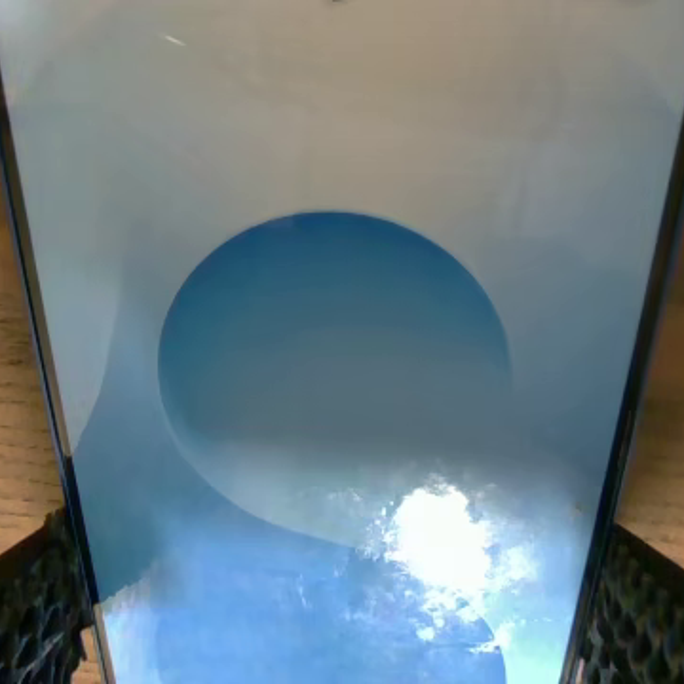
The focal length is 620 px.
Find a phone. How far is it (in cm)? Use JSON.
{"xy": [346, 190], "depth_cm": 6.9}
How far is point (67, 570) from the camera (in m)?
0.087
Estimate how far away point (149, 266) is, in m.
0.073
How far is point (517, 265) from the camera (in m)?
0.072
